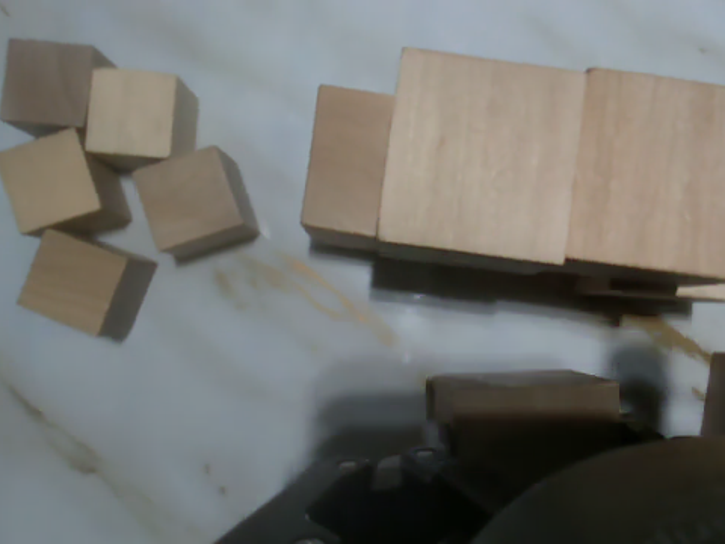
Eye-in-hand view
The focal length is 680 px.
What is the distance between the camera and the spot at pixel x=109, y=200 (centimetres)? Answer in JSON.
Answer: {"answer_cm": 25.2}
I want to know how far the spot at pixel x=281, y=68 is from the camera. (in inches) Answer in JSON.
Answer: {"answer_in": 10.7}
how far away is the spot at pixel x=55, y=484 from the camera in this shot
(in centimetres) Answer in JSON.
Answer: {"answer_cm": 26.8}
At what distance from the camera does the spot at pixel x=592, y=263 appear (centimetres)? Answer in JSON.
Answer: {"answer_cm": 17.3}
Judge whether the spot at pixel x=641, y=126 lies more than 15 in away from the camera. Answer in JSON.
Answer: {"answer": false}
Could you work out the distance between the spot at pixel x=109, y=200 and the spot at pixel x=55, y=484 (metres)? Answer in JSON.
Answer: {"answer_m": 0.110}
